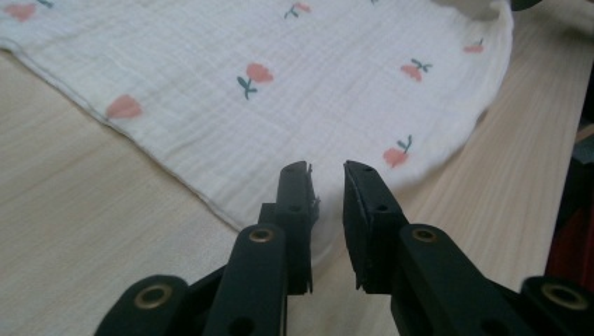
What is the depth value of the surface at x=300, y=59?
19.9 cm
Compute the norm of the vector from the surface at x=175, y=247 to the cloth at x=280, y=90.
10.5 cm
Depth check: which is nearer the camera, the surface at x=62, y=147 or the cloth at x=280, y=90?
The surface at x=62, y=147
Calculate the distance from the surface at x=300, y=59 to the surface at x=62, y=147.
13.9 cm
